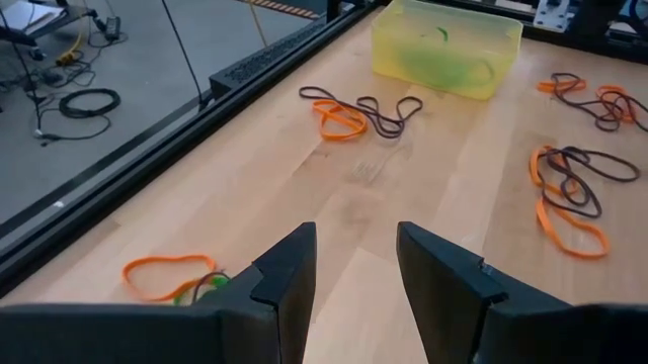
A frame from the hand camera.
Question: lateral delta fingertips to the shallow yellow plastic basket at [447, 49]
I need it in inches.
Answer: Right 5.5 in

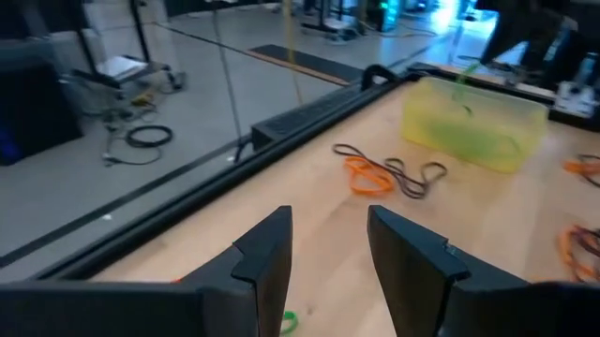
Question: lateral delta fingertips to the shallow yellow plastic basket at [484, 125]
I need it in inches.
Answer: Right 9.3 in

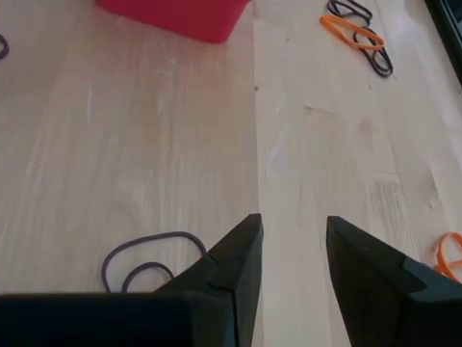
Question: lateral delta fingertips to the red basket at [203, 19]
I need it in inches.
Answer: Left 2.5 in

